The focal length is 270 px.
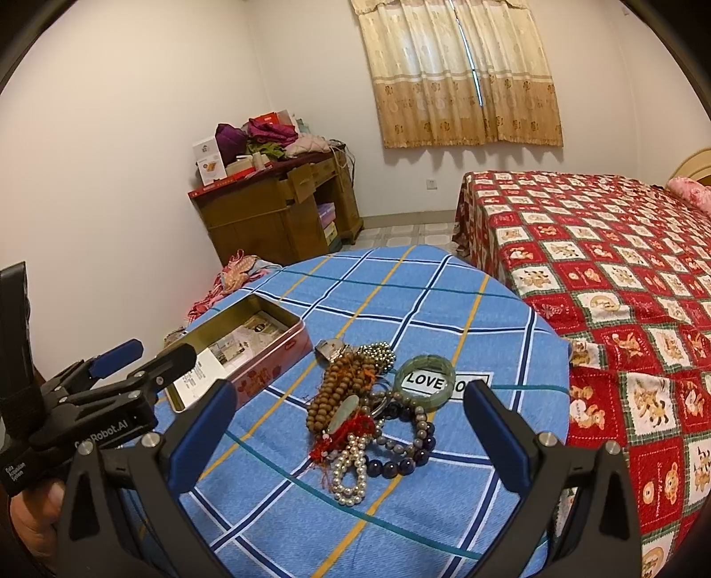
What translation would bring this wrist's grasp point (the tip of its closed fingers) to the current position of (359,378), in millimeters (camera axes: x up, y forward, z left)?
(-36, 131, -11)

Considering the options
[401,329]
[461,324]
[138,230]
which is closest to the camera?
[461,324]

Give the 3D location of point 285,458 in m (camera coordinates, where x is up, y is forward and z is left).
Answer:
(-0.148, 0.226, 0.059)

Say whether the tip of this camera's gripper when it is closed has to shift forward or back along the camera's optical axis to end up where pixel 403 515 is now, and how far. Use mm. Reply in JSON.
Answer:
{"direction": "forward", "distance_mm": 24}

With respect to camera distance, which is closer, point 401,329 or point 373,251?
point 401,329

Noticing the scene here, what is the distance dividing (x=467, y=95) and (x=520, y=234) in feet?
5.663

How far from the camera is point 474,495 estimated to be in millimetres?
148

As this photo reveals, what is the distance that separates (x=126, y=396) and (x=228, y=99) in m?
2.105

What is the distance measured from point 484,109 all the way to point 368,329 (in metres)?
2.076

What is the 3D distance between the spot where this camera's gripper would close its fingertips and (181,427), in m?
0.081

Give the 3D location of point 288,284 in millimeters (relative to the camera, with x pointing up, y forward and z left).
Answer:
(36, 510, 110)

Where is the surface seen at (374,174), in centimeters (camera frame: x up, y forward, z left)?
(107.5, 209.9, -23.4)

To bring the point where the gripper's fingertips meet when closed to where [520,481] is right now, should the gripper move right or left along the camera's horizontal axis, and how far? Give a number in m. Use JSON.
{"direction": "right", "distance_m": 0.050}

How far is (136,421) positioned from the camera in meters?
0.090

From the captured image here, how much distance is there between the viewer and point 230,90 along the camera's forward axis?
1.389m

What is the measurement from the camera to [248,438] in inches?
9.96

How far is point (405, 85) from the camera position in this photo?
4.980ft

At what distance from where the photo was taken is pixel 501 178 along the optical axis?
3.128 ft

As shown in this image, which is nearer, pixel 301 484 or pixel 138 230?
pixel 301 484

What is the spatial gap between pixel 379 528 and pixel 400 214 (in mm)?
2349

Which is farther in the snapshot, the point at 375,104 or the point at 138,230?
the point at 375,104

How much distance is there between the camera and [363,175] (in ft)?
6.975

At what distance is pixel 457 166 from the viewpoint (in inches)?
73.32

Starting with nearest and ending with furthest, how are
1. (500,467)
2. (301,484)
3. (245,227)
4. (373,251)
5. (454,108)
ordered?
(500,467) < (301,484) < (373,251) < (245,227) < (454,108)

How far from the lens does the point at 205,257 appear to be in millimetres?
1417

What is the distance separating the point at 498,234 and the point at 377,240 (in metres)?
1.643

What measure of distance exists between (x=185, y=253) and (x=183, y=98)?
98.6cm
